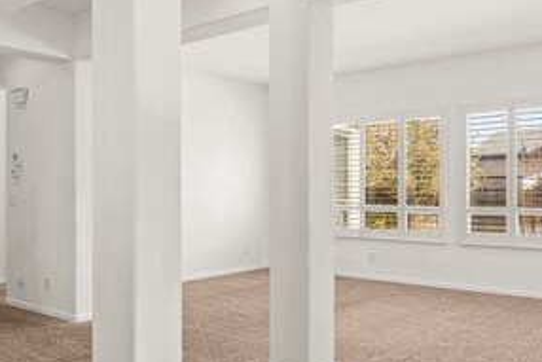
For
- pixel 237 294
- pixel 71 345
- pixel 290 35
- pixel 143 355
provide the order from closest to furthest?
pixel 143 355, pixel 290 35, pixel 71 345, pixel 237 294

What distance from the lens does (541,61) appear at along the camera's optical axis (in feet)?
23.9

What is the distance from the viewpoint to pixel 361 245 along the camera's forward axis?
8702 mm

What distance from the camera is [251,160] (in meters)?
9.55

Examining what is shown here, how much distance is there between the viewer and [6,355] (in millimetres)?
4384

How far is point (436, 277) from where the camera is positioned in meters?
7.98

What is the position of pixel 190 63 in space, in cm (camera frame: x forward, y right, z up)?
(806, -113, 160)

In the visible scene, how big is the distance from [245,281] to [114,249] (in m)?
5.51

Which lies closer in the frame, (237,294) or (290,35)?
(290,35)

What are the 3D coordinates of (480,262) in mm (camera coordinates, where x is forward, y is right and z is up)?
(7660, 2544, -1010)

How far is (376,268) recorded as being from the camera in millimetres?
8523

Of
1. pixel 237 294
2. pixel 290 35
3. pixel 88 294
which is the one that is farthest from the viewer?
pixel 237 294

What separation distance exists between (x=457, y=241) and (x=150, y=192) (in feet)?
19.1

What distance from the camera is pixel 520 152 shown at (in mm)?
7497

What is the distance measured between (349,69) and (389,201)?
1952 millimetres

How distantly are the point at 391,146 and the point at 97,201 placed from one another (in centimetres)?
617

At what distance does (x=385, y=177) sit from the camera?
857 centimetres

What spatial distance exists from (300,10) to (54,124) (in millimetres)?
3115

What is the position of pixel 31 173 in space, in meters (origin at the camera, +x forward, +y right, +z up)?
(6.15, -2.59, 0.08)

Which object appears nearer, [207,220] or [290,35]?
[290,35]

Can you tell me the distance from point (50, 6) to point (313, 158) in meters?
3.14

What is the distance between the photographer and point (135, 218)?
2.77 m

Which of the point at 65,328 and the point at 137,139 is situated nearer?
the point at 137,139
